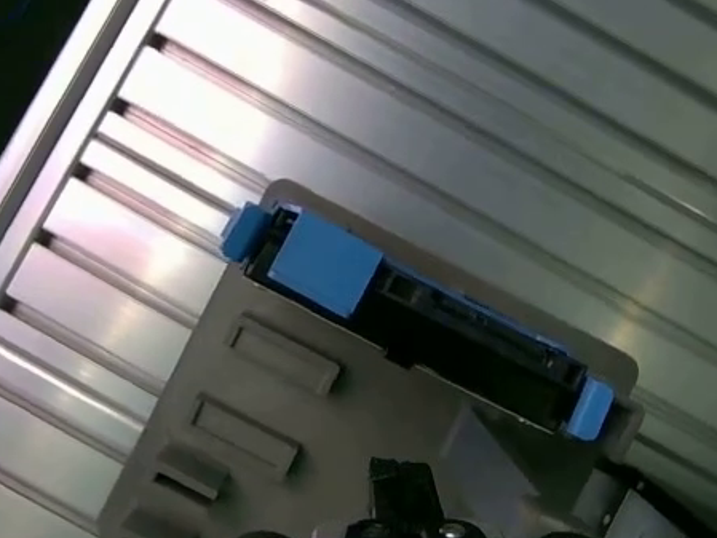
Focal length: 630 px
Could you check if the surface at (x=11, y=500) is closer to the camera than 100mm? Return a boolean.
false
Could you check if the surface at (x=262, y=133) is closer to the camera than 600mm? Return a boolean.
true
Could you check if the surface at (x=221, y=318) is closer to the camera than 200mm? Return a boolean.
false
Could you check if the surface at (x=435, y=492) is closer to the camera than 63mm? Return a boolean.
false
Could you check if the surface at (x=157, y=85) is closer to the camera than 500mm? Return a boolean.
true
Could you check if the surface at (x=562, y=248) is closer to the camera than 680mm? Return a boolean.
true
